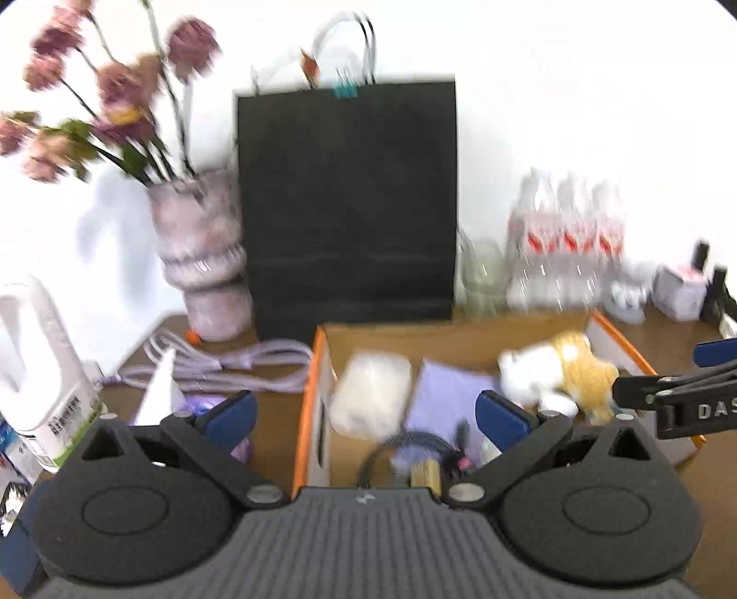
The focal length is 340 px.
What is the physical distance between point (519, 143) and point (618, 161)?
184 mm

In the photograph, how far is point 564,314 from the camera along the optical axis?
1.158 ft

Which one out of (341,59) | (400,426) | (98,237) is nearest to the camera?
(400,426)

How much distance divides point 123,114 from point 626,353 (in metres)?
0.57

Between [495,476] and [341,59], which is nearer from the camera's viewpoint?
[495,476]

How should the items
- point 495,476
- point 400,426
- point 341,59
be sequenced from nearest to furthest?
point 495,476
point 400,426
point 341,59

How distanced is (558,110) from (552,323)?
314 mm

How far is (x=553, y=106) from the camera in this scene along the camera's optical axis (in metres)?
0.38

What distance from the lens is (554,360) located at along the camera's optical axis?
12.48 inches

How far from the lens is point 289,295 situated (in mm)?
418

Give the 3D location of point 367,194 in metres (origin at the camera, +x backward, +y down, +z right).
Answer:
(-0.365, -0.126, 0.001)

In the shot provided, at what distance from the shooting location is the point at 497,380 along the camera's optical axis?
1.179 ft

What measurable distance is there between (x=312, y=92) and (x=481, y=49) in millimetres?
249

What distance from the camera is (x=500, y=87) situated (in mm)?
379

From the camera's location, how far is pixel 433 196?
357mm

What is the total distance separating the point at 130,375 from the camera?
0.39 m

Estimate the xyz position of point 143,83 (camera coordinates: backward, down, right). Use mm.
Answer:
(-231, -224, -222)

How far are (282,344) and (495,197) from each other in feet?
1.19

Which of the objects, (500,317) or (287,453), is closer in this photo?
(287,453)

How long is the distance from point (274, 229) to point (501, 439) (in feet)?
1.12

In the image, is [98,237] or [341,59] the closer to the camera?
[341,59]

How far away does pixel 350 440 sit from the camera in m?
0.31

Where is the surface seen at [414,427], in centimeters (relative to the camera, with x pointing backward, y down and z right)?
(-30.1, 10.8, 4.3)
